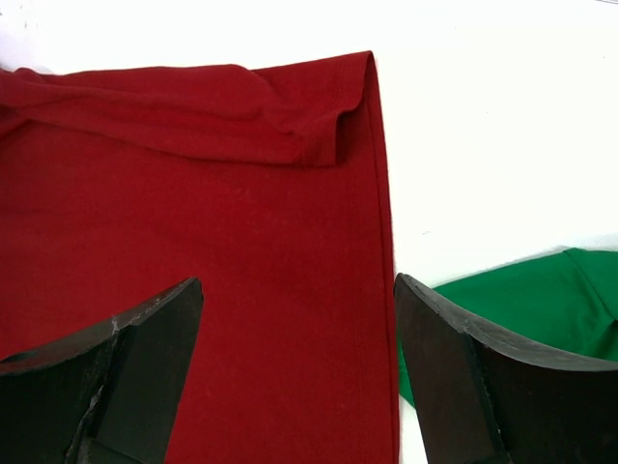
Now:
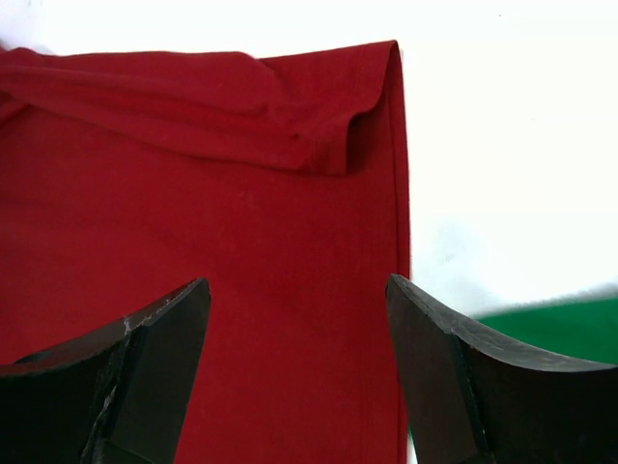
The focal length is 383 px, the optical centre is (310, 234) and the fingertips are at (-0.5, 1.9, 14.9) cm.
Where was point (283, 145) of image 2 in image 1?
[278, 142]
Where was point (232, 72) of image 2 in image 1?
[228, 82]
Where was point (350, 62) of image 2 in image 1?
[333, 70]
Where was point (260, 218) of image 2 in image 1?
[256, 210]
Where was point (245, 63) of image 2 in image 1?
[240, 74]
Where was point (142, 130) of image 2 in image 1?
[144, 136]
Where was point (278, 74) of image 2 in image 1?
[270, 82]
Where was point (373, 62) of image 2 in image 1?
[353, 69]
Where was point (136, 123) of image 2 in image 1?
[138, 131]
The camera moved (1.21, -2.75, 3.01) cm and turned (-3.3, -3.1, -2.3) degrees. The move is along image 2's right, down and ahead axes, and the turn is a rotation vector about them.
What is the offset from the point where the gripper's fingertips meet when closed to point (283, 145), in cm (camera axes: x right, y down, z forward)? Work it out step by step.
Same point in image 1: (278, 142)
Lens distortion: small
With the camera's turn undone = (278, 142) rotated by (3.3, 3.1, 2.3) degrees = (303, 118)
Disparity in y = 118 - 145 = -27 px
Pixels from centre = 118 - 234 = -116 px
Depth = (focal length × move down - pixels from centre × move ahead) / disparity = (383 × (-2.75) - (-116) × 3.01) / (-27) = (-1053.25 - (-349.16)) / (-27) = -704.09 / (-27) = 26.1 cm
Right of the camera = (x - centre x) × depth / focal length = (283 - 310) × 26.1 / 383 = -1.8 cm
Down from the camera = (y - centre y) × depth / focal length = (145 - 234) × 26.1 / 383 = -6.1 cm
Offset = (right, down, depth) - fingertips = (-1.8, -6.1, 26.1) - (-0.5, 1.9, 14.9) = (-1.3, -8.0, 11.2) cm
Would the fingertips close on that exact spot? no
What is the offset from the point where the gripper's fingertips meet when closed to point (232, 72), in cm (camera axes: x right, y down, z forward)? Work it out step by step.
Same point in image 1: (228, 82)
Lens distortion: small
With the camera's turn undone = (228, 82) rotated by (3.3, 3.1, 2.3) degrees = (254, 55)
Disparity in x = 254 - 232 = 22 px
Pixels from centre = 254 - 310 = -56 px
Depth = (focal length × move right - pixels from centre × move ahead) / disparity = (383 × 1.21 - (-56) × 3.01) / 22 = (463.43 - (-168.56)) / 22 = 631.99 / 22 = 28.7 cm
Right of the camera = (x - centre x) × depth / focal length = (232 - 310) × 28.7 / 383 = -5.8 cm
Down from the camera = (y - centre y) × depth / focal length = (72 - 234) × 28.7 / 383 = -12.1 cm
Offset = (right, down, depth) - fingertips = (-5.8, -12.1, 28.7) - (-0.5, 1.9, 14.9) = (-5.3, -14.0, 13.8) cm
Would the fingertips close on that exact spot? no
